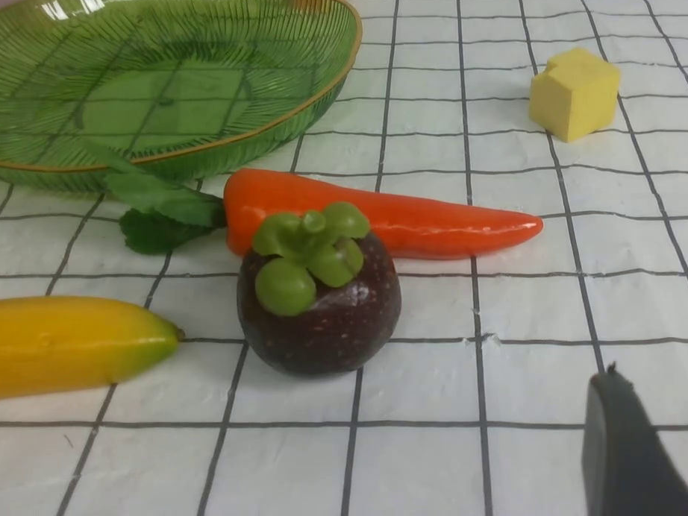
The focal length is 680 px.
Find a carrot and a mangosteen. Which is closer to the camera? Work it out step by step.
Carrot: pixel (424, 227), depth ≈ 31.8 cm
Mangosteen: pixel (319, 283), depth ≈ 24.7 cm
Comparison: 24.7 < 31.8
Closer to the camera: mangosteen
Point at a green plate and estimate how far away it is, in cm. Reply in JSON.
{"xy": [183, 71], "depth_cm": 47.3}
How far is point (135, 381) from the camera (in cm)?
28.1
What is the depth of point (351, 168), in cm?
39.0
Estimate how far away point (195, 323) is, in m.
0.304
